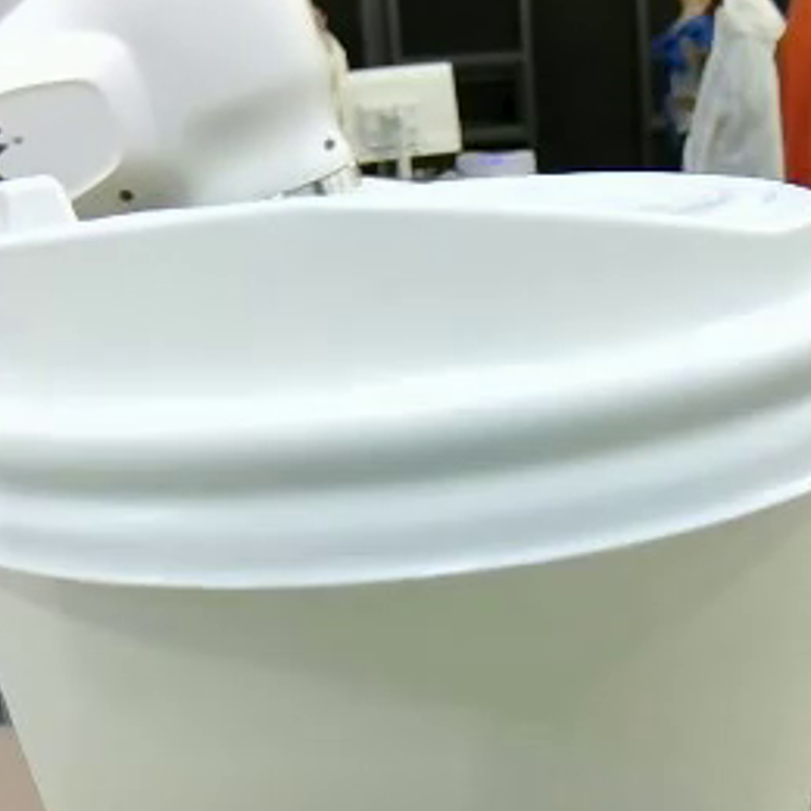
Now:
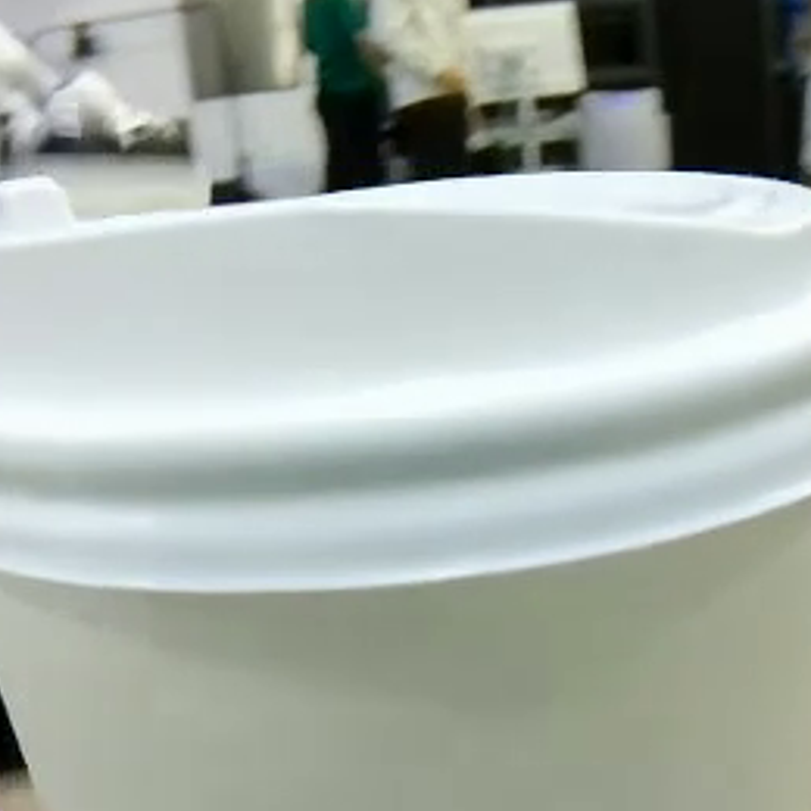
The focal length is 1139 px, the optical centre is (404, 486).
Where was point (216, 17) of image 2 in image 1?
hidden
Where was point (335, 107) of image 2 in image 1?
hidden
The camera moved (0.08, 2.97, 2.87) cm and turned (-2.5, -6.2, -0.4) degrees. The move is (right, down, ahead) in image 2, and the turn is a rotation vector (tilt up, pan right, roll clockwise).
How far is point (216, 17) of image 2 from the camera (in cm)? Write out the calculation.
Match in image 1: hidden, so can't triangulate
Depth ≈ 577.4 cm
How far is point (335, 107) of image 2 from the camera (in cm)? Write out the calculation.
Match in image 1: hidden, so can't triangulate
Depth ≈ 447.0 cm
